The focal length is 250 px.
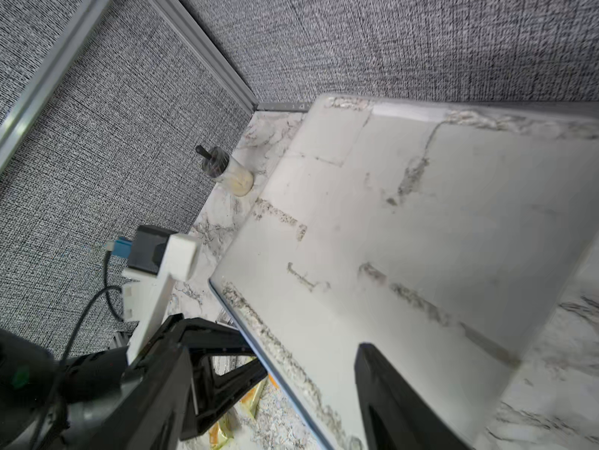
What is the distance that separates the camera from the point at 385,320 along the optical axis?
0.454 ft

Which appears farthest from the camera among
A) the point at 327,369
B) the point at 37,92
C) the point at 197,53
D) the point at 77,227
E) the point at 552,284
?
the point at 197,53

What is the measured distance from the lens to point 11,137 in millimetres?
391

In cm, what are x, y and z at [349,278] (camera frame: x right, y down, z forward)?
(2.9, 2.9, 15.4)

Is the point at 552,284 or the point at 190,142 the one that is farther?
the point at 190,142

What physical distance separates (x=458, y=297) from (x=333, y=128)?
0.451ft

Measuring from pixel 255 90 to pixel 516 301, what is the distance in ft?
2.40

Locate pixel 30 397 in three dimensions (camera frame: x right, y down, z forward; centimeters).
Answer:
(-15.8, 9.5, 13.3)

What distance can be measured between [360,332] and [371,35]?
436mm

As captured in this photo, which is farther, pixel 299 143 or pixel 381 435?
pixel 299 143

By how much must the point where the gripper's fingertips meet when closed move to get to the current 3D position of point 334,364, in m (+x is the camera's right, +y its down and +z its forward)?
(0.029, 0.024, 0.048)

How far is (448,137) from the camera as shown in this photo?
0.15 metres

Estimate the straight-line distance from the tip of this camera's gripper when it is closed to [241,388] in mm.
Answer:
132

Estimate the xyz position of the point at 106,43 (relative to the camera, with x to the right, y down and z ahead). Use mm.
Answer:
(-400, -350, 468)

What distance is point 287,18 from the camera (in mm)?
453

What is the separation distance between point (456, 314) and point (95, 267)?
0.74 metres

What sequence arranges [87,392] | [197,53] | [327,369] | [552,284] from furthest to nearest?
[197,53]
[87,392]
[327,369]
[552,284]

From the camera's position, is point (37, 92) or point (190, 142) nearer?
point (37, 92)

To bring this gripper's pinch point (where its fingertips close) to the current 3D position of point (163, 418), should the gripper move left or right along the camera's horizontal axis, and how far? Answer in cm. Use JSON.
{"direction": "left", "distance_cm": 3.2}

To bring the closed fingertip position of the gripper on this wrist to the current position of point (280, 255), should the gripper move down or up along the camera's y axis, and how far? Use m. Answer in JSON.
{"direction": "up", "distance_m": 0.027}

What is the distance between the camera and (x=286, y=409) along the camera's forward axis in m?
0.38

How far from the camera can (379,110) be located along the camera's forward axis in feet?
0.62

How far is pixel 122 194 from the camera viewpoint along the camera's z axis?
57.4 centimetres

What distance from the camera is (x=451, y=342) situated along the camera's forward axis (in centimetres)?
12.4

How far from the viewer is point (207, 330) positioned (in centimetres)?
20.2

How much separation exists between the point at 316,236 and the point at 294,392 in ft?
0.30

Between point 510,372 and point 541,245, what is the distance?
5.2cm
